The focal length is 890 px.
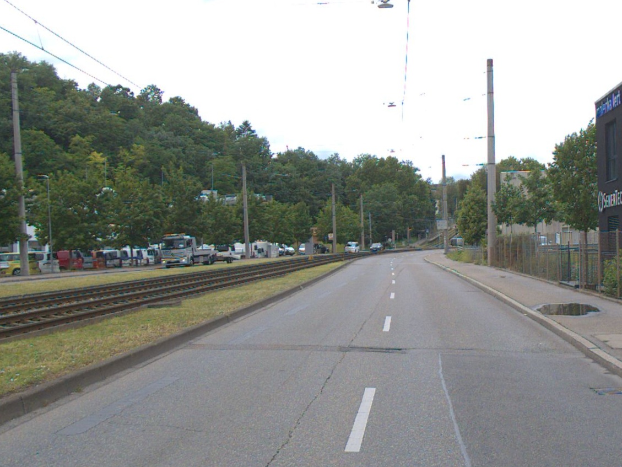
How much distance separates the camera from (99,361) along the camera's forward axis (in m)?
10.9

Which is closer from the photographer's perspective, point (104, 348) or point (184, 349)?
point (104, 348)

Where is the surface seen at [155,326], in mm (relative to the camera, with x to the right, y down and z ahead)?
(-2741, 1562, 16136)

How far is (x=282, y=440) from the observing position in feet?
23.1

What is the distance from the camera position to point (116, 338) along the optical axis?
544 inches

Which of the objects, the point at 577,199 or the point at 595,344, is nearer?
the point at 595,344

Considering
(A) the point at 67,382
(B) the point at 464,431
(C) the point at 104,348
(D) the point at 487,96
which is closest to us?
(B) the point at 464,431

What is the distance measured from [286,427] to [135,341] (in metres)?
6.15

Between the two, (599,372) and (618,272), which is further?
(618,272)

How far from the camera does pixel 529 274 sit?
35.2 metres

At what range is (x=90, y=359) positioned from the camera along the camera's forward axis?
11186 mm

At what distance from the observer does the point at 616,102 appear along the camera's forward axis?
35.4 metres

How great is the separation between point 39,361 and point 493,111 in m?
47.5

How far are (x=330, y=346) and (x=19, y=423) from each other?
6169mm

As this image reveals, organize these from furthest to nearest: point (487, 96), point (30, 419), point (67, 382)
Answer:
point (487, 96) → point (67, 382) → point (30, 419)

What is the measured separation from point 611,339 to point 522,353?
1.59m

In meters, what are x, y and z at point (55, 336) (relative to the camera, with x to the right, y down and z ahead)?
(-4.24, 1.64, 15.36)

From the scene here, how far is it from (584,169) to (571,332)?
1689 inches

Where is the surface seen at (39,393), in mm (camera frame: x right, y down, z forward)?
(-2504, 1418, 8554)

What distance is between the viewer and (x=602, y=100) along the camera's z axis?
38048 mm

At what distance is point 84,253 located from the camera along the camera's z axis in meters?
72.6

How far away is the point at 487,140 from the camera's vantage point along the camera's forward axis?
5576 centimetres

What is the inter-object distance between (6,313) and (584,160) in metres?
41.0
